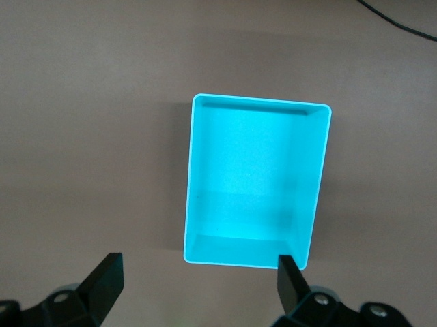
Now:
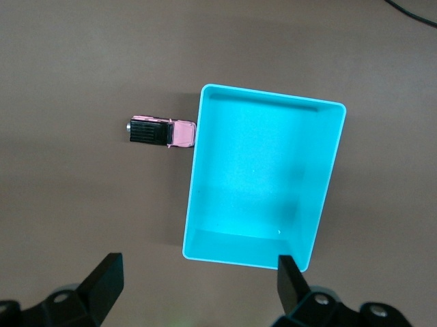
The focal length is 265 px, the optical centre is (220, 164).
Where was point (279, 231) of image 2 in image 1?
[277, 233]
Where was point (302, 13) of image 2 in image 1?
[295, 24]
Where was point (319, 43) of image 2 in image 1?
[312, 52]
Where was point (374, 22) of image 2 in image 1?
[364, 32]
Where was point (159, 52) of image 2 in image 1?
[159, 62]
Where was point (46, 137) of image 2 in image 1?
[51, 145]
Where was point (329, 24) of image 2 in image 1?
[322, 34]
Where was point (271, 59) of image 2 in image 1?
[267, 68]
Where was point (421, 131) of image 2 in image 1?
[413, 135]
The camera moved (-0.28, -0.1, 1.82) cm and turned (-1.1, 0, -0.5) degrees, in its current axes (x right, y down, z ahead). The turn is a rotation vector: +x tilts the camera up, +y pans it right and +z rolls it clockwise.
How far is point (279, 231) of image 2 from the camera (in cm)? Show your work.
In image 1: (277, 233)
Lens distortion: small
Corrected for the turn = (277, 233) rotated by (1.1, 0, 0.5) degrees = (276, 228)
Shift in x = 276 - 279 = -3 px, too small to triangulate
Depth ~ 58.9 cm
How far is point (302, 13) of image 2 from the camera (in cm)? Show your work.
In image 1: (295, 24)
Lens distortion: small
Corrected for the turn = (295, 24) rotated by (1.1, 0, 0.5) degrees = (297, 18)
Shift in x = 297 - 302 = -5 px, too small to triangulate
Depth ~ 49.5 cm
